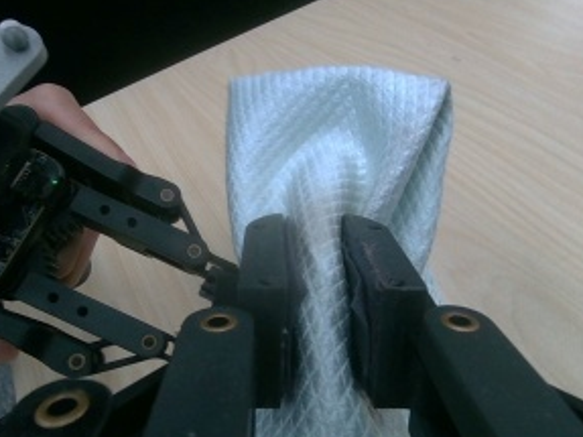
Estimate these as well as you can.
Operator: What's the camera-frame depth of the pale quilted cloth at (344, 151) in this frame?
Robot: Around 0.10 meters
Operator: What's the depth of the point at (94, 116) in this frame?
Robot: Around 0.40 meters
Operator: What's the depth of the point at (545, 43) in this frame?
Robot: Around 0.37 meters
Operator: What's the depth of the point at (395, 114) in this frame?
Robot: Around 0.10 meters
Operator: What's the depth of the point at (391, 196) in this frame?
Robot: Around 0.10 meters
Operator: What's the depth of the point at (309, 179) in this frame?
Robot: Around 0.10 meters
